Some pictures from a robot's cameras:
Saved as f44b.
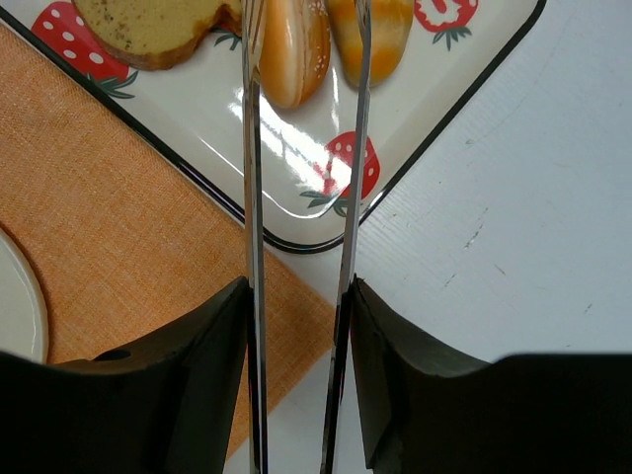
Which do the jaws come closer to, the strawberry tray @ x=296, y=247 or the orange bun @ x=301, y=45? strawberry tray
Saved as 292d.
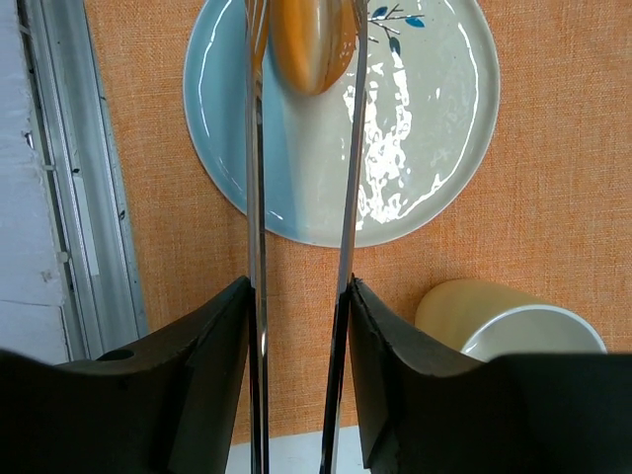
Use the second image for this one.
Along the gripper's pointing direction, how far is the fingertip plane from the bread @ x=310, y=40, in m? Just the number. 0.136
